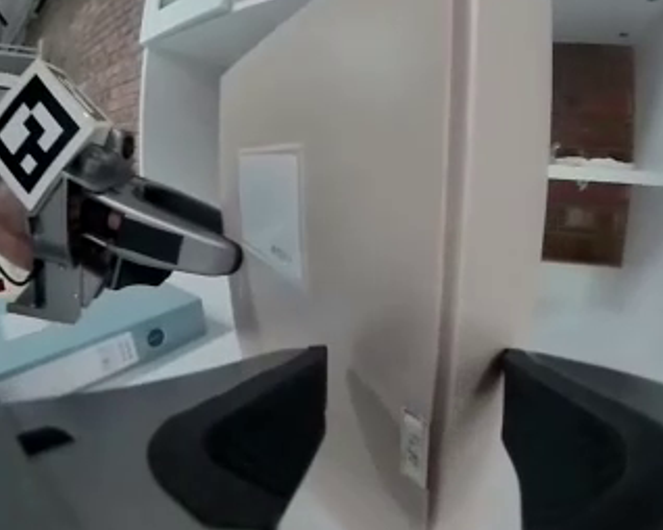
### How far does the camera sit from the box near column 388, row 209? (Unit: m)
0.081 m

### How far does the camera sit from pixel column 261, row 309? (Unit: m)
0.161 m

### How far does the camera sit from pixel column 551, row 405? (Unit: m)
0.062 m

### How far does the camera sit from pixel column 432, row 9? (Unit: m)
0.055 m

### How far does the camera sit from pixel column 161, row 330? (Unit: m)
0.434 m

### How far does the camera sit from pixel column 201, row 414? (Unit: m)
0.061 m

